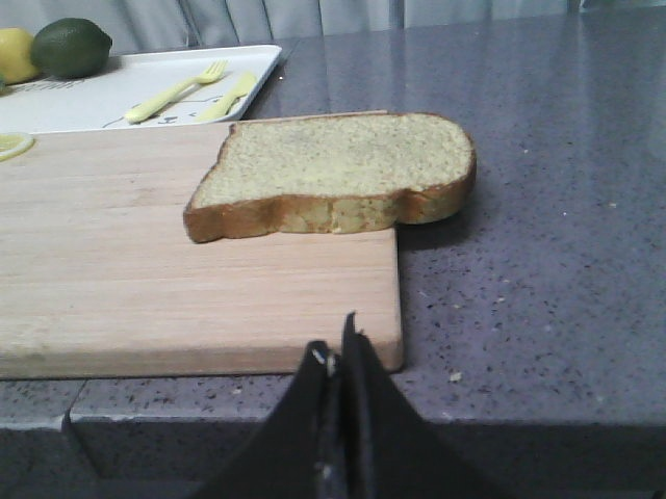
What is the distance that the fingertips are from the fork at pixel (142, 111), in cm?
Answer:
40.7cm
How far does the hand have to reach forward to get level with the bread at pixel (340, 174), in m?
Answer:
0.161m
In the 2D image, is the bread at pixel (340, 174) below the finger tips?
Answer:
no
